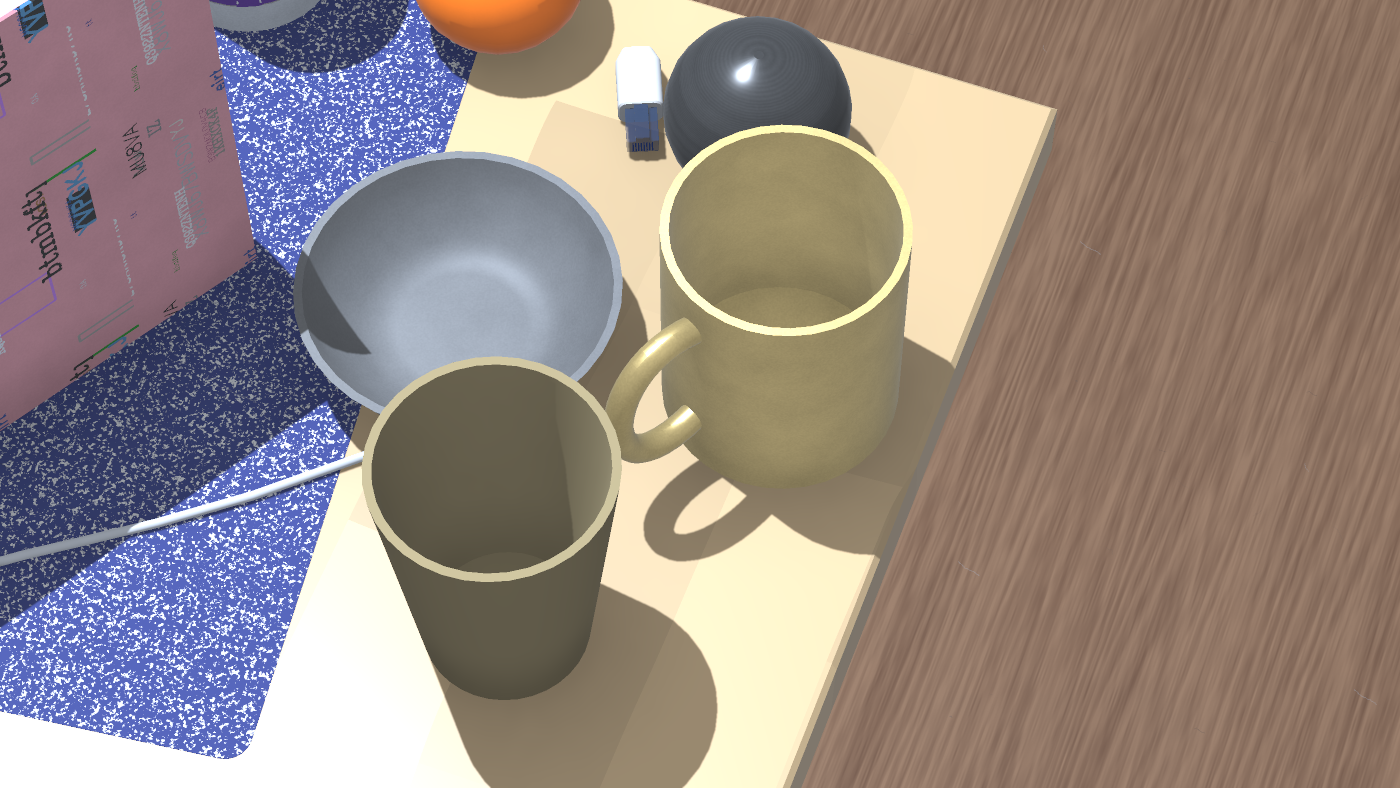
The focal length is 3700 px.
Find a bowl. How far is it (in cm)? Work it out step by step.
Location: (454, 274)
Edge pixels: (294, 302), (615, 248)
Apparent size = √((615 - 294)² + (302 - 248)²) = 326 px
Real size ≈ 11.2 cm
Distance from the camera = focal length × real size / apparent size = 3700 × 11.2 / 326 = 127.1 cm
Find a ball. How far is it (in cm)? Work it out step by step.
Location: (753, 84)
Edge pixels: (664, 101), (841, 69)
Apparent size = √((841 - 664)² + (101 - 69)²) = 180 px
Real size ≈ 6.3 cm
Distance from the camera = focal length × real size / apparent size = 3700 × 6.3 / 180 = 129.5 cm
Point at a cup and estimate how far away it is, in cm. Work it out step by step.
Location: (496, 507)
Edge pixels: (366, 501), (606, 549)
Apparent size = √((606 - 366)² + (549 - 501)²) = 245 px
Real size ≈ 7.6 cm
Distance from the camera = focal length × real size / apparent size = 3700 × 7.6 / 245 = 114.8 cm
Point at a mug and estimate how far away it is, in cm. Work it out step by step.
Location: (778, 266)
Edge pixels: (737, 480), (803, 126)
Apparent size = √((803 - 737)² + (480 - 126)²) = 360 px
Real size ≈ 12.6 cm
Distance from the camera = focal length × real size / apparent size = 3700 × 12.6 / 360 = 129.5 cm
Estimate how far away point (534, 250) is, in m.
1.30
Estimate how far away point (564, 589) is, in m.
1.16
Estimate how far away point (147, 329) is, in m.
1.30
